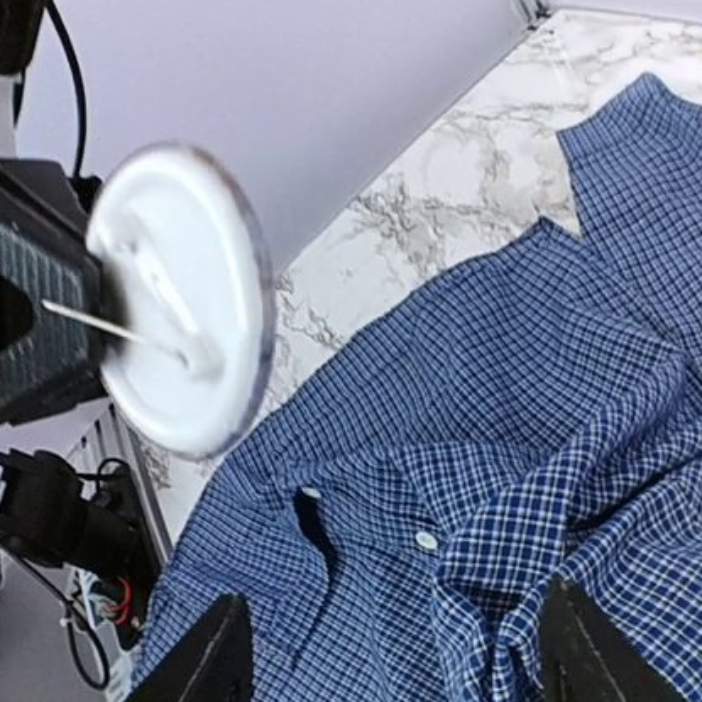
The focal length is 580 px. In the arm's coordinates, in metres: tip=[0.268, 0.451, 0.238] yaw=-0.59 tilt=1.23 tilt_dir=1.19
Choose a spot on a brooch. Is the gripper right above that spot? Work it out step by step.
Brooch: at (186, 296)
Going straight down, the gripper lands at: (543, 664)
Offset right in the image ≈ 0.006 m, after correcting for the viewing angle (in raw pixels, the point is left of the landing spot)
Offset up in the image ≈ 0.027 m
Image right, in the arm's axes = (cos(yaw), sin(yaw)) = (cos(-0.59), sin(-0.59)) = (0.831, -0.556)
Image up, in the arm's axes = (-sin(yaw), cos(yaw)) = (0.556, 0.831)
Move = offset right × image right + offset up × image up = 0.006 × (0.831, -0.556) + 0.027 × (0.556, 0.831) = (0.020, 0.019) m
Goal = tip + move = (0.268, 0.451) + (0.020, 0.019) = (0.288, 0.470) m
Length of the move = √(0.020² + 0.019²) = 0.028 m
Lined up (within 0.02 m)? 0.028 ≥ 0.02, so no
